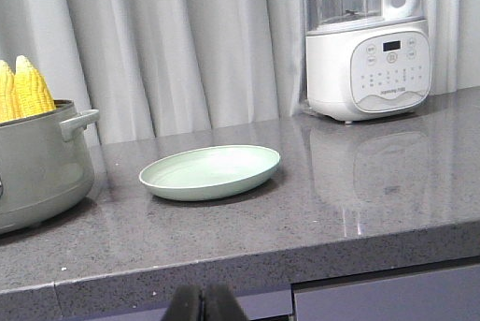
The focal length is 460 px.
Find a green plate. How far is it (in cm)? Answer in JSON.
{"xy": [215, 171], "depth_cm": 71.4}
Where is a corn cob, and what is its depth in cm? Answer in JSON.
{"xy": [34, 95], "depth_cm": 66.0}
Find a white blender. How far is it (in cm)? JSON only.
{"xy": [368, 63], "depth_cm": 81.2}
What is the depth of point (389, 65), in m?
0.846
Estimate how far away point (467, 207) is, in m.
0.469
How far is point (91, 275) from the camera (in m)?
0.447
